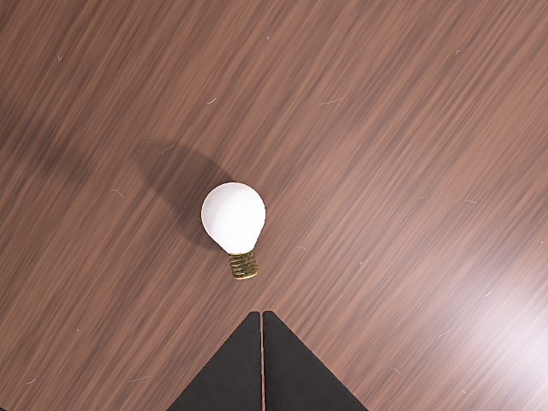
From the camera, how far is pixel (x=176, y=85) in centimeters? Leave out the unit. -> 16
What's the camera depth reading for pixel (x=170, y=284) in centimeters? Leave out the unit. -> 18
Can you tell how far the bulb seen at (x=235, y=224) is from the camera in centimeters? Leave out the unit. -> 14
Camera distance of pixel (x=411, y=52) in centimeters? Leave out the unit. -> 17
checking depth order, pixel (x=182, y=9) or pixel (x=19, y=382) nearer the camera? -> pixel (x=182, y=9)
